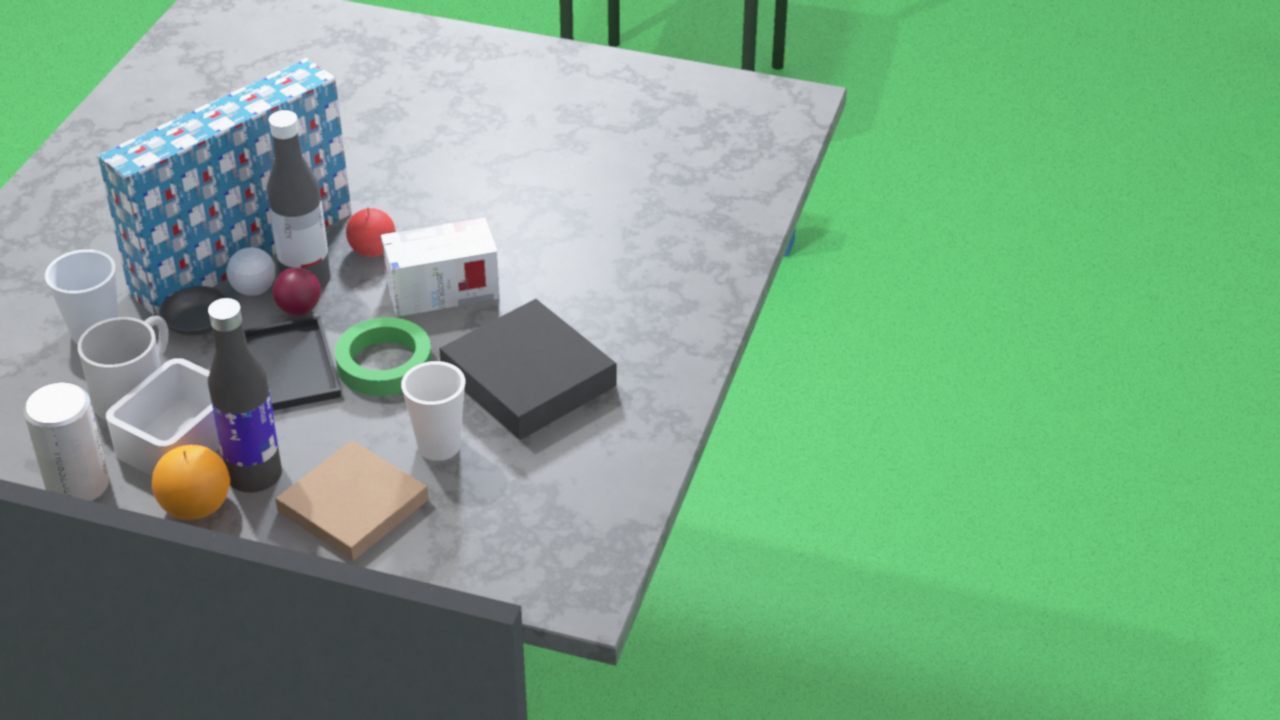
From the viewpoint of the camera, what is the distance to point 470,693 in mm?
1526

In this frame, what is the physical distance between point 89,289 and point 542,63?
2.547 feet

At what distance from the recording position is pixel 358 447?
2.070m

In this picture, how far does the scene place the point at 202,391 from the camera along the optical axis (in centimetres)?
212.6

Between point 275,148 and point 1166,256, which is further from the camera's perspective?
point 1166,256

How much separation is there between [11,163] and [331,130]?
1978 millimetres

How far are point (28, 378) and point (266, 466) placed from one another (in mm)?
345

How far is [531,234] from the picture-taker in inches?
93.79

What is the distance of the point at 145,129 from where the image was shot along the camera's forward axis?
254.6 cm

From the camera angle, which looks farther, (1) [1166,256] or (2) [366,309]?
(1) [1166,256]

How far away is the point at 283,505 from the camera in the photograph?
2.010m

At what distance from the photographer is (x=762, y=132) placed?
254.7cm

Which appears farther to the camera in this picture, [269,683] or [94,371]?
[94,371]

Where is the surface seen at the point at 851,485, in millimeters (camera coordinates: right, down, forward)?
(368, 218, 3349)

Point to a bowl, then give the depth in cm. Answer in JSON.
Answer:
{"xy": [190, 309], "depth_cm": 226.7}

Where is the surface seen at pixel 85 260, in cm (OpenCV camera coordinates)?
(-63.7, -11.4, 221.5)

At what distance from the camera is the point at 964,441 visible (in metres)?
3.432

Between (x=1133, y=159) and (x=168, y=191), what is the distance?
2.473 m
